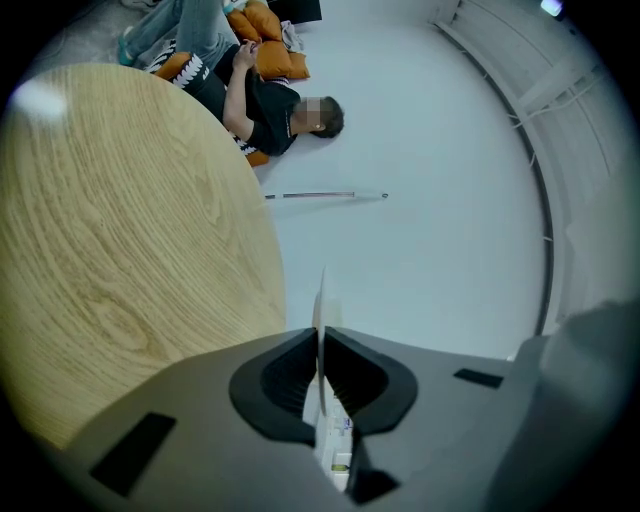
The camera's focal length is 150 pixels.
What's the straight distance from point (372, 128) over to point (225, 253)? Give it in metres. 0.937 m
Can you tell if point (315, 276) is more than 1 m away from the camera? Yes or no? No
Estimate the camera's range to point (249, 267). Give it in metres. 0.271 m
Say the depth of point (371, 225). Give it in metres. 0.695 m
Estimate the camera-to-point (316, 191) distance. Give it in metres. 0.718 m
